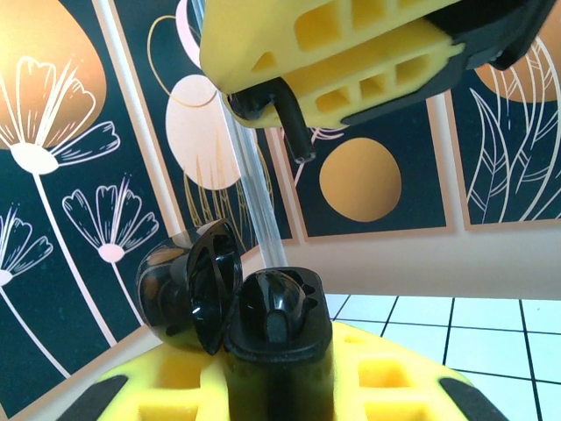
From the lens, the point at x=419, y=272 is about 28.5 in away.
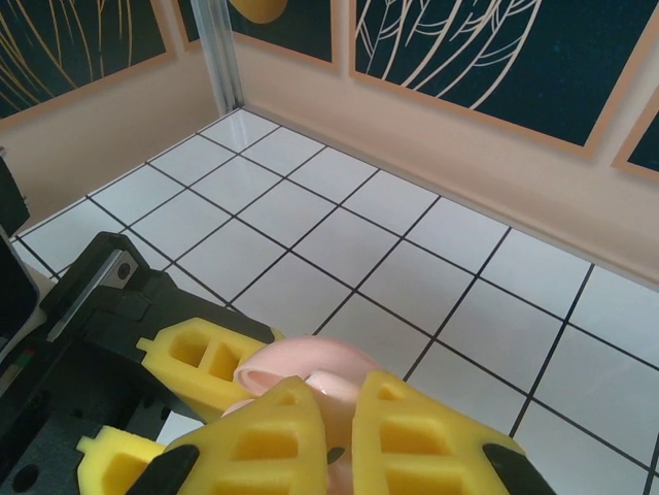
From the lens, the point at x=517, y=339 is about 16.1 in away.
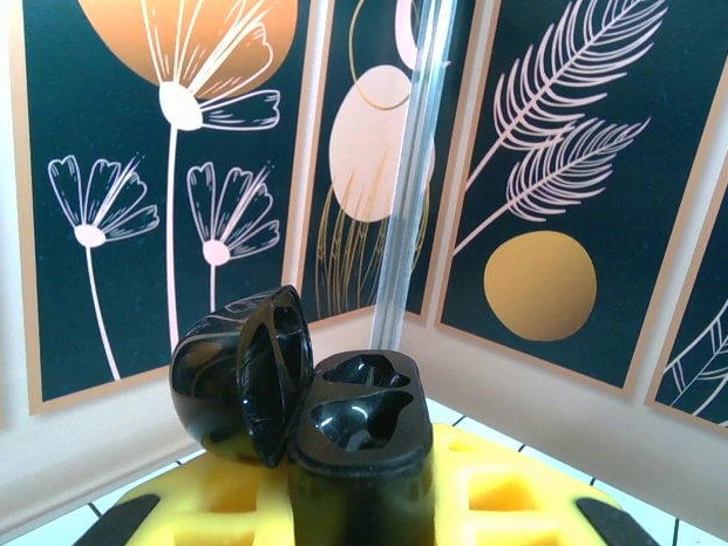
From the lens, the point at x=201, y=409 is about 2.6 in away.
